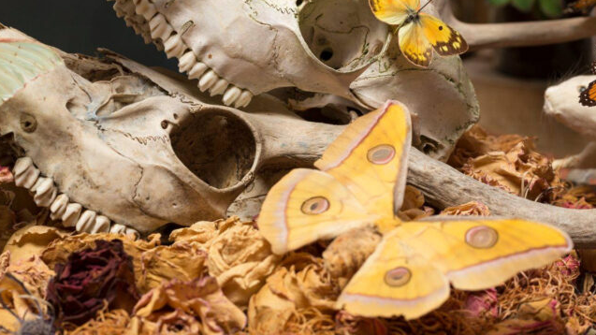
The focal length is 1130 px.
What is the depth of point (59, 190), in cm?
67.5
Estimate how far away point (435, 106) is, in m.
0.764
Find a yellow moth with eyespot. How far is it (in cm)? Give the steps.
Location: (404, 245)
Edges: (281, 182), (542, 265)
Apparent span = √((542 - 281)² + (265 - 182)²) = 274 px
Real span ≈ 14.5 cm
Distance = focal length × real span / apparent span = 1130 × 14.5 / 274 = 59.8 cm
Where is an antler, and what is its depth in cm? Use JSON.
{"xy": [567, 219], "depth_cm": 68.9}
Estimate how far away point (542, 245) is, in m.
0.567
